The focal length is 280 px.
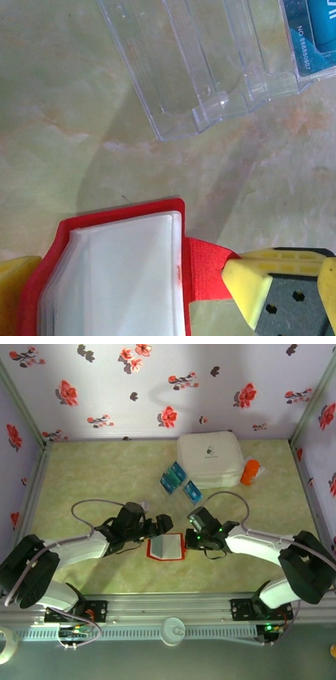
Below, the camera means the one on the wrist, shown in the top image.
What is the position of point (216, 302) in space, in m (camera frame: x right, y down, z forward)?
(0.041, 0.113, 0.227)

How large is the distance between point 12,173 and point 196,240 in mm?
123

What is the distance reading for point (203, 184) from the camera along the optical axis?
0.216m

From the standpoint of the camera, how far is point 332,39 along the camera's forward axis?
0.541 feet

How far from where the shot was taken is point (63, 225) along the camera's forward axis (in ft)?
0.461

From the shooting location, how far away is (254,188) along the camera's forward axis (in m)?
0.269

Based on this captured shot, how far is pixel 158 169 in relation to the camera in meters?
0.185

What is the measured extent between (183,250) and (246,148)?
0.396 ft

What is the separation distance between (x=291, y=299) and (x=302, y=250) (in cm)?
5.1

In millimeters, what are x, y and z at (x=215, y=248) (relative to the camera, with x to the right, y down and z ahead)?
(33, 57, 193)

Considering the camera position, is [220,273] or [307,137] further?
[307,137]

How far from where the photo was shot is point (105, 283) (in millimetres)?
153

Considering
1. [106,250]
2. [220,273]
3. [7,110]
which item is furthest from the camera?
[220,273]

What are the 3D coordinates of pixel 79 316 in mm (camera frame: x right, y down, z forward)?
(-44, 75, 139)

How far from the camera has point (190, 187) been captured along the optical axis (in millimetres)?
206

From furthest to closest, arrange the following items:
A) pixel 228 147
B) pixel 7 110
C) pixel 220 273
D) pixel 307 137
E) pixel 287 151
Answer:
pixel 307 137
pixel 287 151
pixel 228 147
pixel 220 273
pixel 7 110

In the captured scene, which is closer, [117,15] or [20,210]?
[20,210]

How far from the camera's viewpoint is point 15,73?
127 millimetres

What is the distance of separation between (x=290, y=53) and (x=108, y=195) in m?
0.144

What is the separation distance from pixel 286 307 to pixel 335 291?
0.264 feet

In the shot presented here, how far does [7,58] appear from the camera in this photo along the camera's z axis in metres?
0.125

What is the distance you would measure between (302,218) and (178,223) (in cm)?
23.6

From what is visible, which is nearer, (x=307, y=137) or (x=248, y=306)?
(x=248, y=306)
